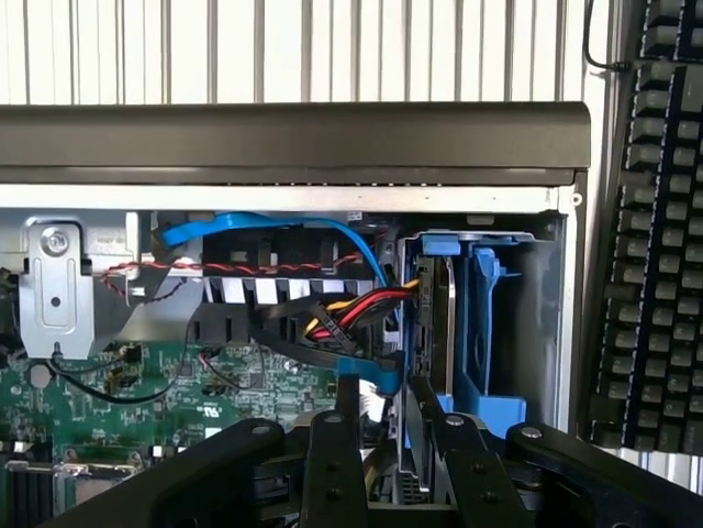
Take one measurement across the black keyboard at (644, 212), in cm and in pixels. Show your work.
Physical size ~ 31.6 cm
Endpoints: (644, 24), (644, 450)
Apparent size = 450 - 24 = 426 px
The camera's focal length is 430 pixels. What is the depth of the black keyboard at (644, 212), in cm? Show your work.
Distance = focal length * physical size / apparent size = 430 * 31.6 / 426 = 31.9 cm
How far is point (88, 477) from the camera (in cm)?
36.2
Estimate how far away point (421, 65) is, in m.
0.354
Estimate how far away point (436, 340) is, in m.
0.206
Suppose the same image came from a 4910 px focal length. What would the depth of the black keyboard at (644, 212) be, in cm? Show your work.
Distance = focal length * physical size / apparent size = 4910 * 31.6 / 426 = 364.2 cm
